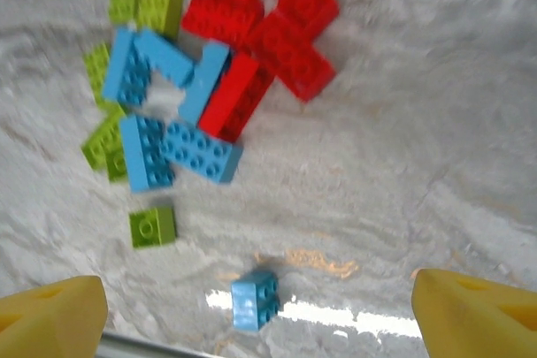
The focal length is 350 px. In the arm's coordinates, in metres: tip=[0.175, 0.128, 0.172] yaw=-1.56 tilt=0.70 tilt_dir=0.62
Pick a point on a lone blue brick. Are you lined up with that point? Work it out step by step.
Lone blue brick: at (255, 299)
Spot straight below the gripper: (359, 232)
Gap right in the picture: about -0.064 m
Gap up in the picture: about -0.042 m
Picture right, in the arm's axes = (cos(yaw), sin(yaw)) = (cos(-1.56), sin(-1.56)) = (0.011, -1.000)
Picture up, in the arm's axes = (-sin(yaw), cos(yaw)) = (1.000, 0.011)
Move = gap right * picture right + gap up * picture up = -0.064 * (0.011, -1.000) + (-0.042) * (1.000, 0.011) = (-0.043, 0.064) m
Target = tip + move = (0.175, 0.128) + (-0.043, 0.064) = (0.132, 0.192) m
Length of the move = sqrt((-0.043)^2 + 0.064^2) = 0.077 m
Lined up (within 0.02 m)? 0.077 >= 0.02, so no
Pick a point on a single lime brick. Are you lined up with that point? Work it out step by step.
Single lime brick: at (152, 226)
Spot straight below the gripper: (359, 232)
Gap right in the picture: about -0.161 m
Gap up in the picture: about 0.003 m
Picture right, in the arm's axes = (cos(yaw), sin(yaw)) = (cos(-1.56), sin(-1.56)) = (0.011, -1.000)
Picture up, in the arm's axes = (-sin(yaw), cos(yaw)) = (1.000, 0.011)
Move = gap right * picture right + gap up * picture up = -0.161 * (0.011, -1.000) + 0.003 * (1.000, 0.011) = (0.001, 0.161) m
Target = tip + move = (0.175, 0.128) + (0.001, 0.161) = (0.176, 0.289) m
Length of the move = sqrt(0.001^2 + 0.161^2) = 0.161 m
Lined up (within 0.02 m)? 0.161 >= 0.02, so no
